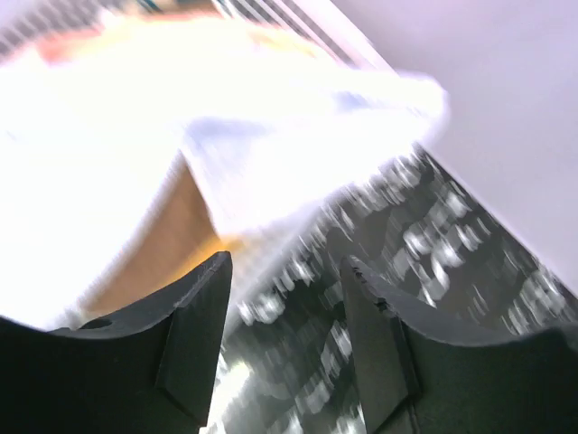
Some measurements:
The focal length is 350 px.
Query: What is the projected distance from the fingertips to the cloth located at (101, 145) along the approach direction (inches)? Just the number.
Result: 4.1
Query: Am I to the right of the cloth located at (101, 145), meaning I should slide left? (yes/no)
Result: Yes.
